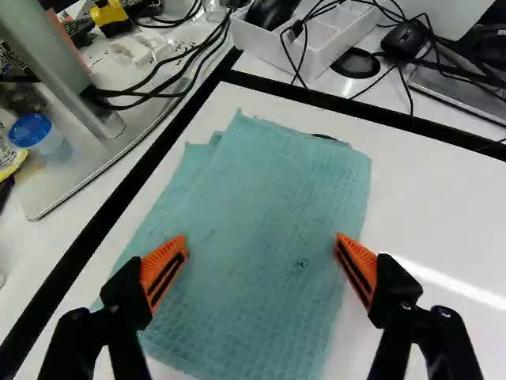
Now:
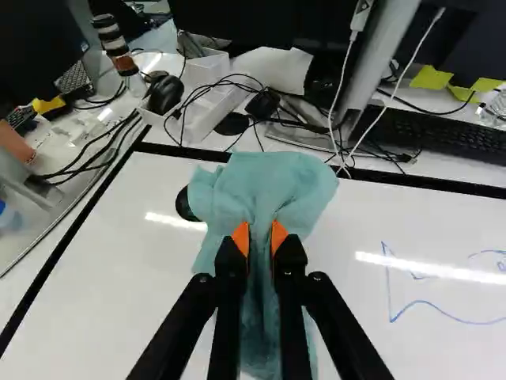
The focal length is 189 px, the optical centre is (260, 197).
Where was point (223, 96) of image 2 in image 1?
[355, 17]
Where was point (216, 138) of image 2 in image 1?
[335, 79]
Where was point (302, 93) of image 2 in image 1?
[460, 36]
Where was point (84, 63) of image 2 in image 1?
out of view
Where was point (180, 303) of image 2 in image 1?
on the gripper
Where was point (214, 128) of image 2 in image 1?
[332, 65]
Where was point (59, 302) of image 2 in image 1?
hidden
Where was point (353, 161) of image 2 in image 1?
out of view
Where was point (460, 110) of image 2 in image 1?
out of view
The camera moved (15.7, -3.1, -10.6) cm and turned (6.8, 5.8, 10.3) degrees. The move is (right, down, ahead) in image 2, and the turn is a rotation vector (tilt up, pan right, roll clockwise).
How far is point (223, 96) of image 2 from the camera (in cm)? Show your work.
In image 1: (355, 17)
Lens distortion: too large to triangulate
Estimated depth ≈ 44.2 cm
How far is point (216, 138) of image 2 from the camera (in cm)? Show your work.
In image 1: (335, 79)
Lens distortion: small
With the camera's turn undone = (335, 79) rotated by (-6.8, -5.8, -10.3) degrees = (292, 102)
Parallax in x = 292 - 216 = 76 px
Pixels from centre = 292 - 260 = 32 px
Depth = (focal length * move right - pixels from centre * move ahead) / parallax = (189 * 15.7 - 32 * (-10.6)) / 76 = (2967.3 - (-339.2)) / 76 = 3306.5 / 76 = 43.5 cm
